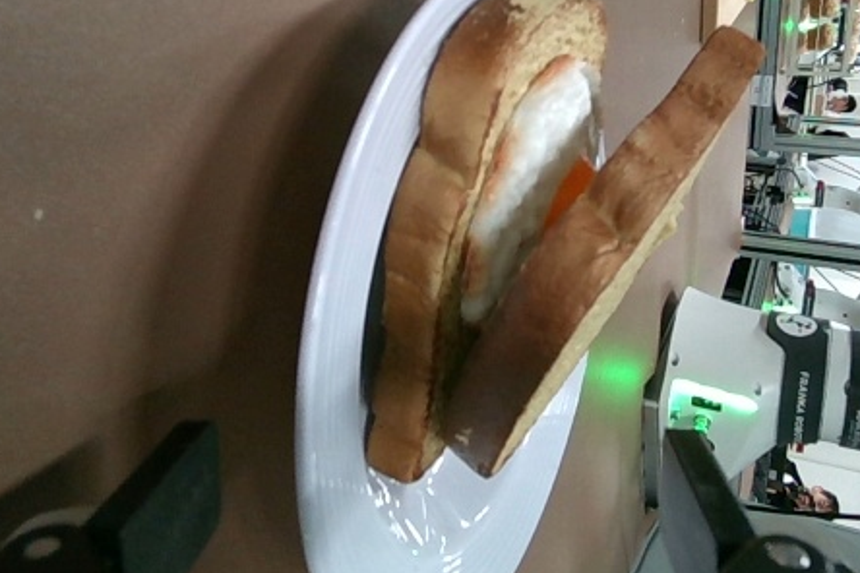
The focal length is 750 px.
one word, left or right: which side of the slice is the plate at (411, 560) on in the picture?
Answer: left
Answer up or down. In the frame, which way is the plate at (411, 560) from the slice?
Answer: down
